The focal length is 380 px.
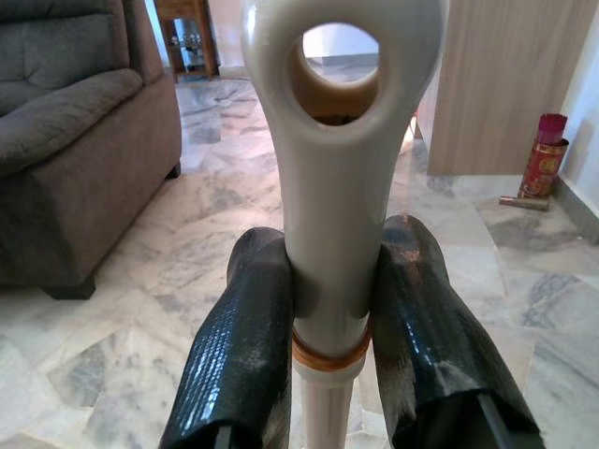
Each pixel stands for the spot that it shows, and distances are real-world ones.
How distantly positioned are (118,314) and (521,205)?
1389mm

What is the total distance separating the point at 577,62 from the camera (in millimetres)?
1265

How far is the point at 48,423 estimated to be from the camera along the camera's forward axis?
880 mm

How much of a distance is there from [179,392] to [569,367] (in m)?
1.086

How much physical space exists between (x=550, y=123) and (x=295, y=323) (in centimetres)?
145.5

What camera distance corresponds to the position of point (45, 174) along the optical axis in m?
0.917

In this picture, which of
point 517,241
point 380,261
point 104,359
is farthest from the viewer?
point 517,241

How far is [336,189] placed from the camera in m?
0.066

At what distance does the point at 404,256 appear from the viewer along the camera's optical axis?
79mm

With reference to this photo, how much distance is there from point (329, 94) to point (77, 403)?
110.0 centimetres

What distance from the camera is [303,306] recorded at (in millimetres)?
89

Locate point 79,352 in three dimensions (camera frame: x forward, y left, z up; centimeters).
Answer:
(102.8, 59.6, -34.9)

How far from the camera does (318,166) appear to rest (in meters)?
0.063

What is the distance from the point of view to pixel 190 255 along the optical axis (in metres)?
1.316

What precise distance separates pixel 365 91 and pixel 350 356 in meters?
0.069

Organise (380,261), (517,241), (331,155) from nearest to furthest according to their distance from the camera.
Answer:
(331,155) < (380,261) < (517,241)

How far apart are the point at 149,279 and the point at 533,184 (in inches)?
53.38

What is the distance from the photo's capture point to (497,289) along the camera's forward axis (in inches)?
42.28

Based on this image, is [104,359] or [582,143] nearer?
[104,359]

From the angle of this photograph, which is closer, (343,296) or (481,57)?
(343,296)

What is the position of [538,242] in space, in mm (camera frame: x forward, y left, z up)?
(1211, -759, -64)

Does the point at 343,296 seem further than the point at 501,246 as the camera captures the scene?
No

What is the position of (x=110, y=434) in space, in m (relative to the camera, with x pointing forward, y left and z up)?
(0.849, 0.421, -0.471)
